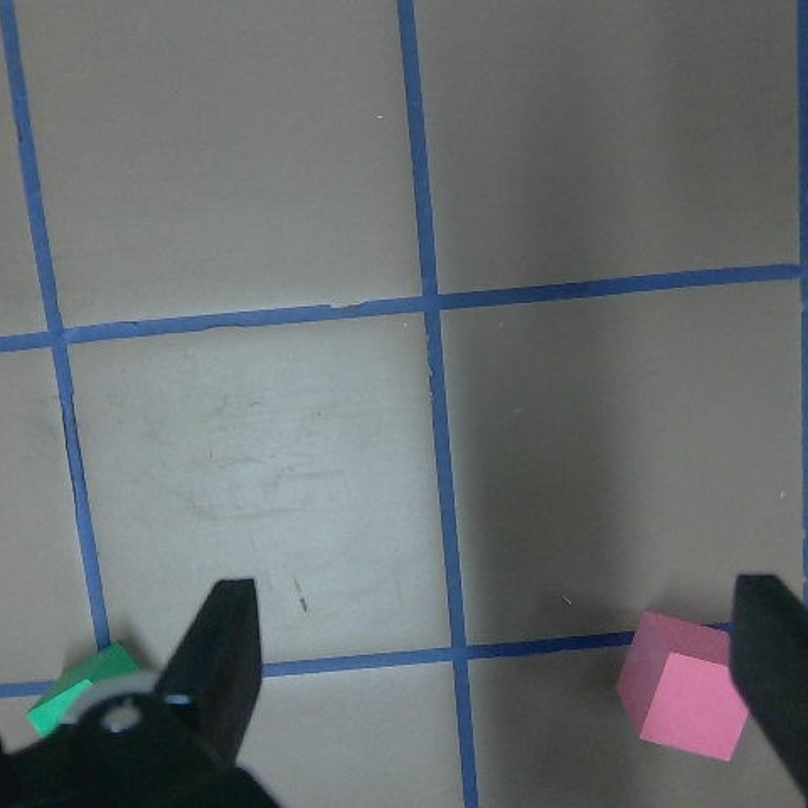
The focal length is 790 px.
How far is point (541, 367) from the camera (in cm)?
51.2
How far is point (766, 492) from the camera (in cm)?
52.5
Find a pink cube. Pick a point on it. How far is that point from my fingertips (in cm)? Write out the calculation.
Where the fingertips would meet: pixel (494, 591), depth ≈ 15.9 cm
Pink cube: pixel (684, 706), depth ≈ 48.6 cm
Forward = object depth - fingertip depth = 48.6 - 15.9 = 32.7 cm
Right of the fingertips ≈ 14.1 cm
Down from the fingertips ≈ 15.0 cm
Distance = sqrt(forward^2 + right^2 + down^2) = sqrt(32.7^2 + 14.1^2 + 15.0^2) = 38.6 cm
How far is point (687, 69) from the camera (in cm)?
48.4
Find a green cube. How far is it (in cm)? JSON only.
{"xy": [111, 664], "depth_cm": 52.6}
